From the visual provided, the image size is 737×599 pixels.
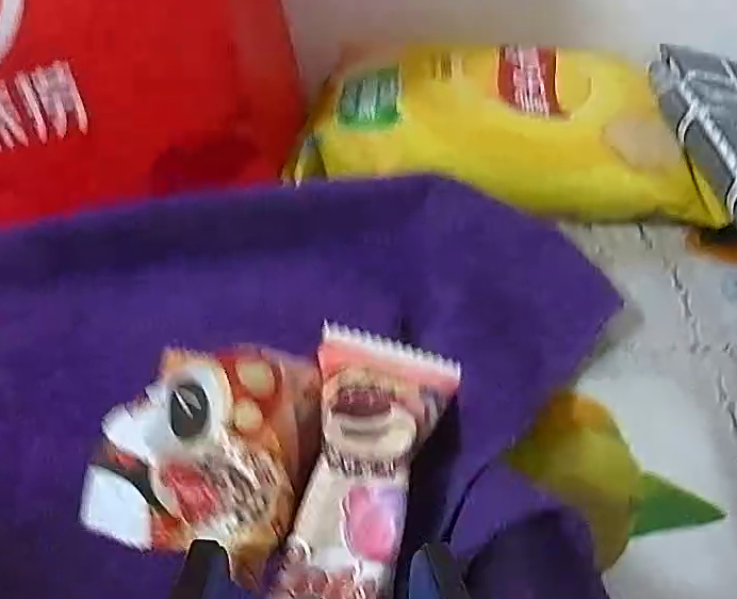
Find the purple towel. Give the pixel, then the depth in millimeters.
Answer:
(6, 522), 189 millimeters

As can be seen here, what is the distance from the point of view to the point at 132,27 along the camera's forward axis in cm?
21.3

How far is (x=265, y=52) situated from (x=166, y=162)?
0.063m

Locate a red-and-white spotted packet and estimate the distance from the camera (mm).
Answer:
(198, 458), 136 mm

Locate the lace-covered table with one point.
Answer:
(709, 352)

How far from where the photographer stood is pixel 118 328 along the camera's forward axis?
0.253 m

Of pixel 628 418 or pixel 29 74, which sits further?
pixel 29 74

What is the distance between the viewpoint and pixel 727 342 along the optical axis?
21.5cm

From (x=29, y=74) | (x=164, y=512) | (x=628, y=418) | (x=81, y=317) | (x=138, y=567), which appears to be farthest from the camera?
(x=81, y=317)

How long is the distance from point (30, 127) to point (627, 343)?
24.5 centimetres

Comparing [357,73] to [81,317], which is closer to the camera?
[81,317]

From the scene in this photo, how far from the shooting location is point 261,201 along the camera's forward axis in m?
0.254

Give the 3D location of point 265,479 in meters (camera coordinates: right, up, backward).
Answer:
(-0.022, -0.038, -0.135)

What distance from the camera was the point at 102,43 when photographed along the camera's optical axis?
0.217 metres

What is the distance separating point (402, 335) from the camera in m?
0.224

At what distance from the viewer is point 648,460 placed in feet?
0.595

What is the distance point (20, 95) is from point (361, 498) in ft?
0.687

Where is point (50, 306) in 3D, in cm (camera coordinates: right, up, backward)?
(-14.1, 0.0, -27.0)

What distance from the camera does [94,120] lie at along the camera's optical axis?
23.8cm

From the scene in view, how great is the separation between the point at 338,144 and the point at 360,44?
0.106 meters
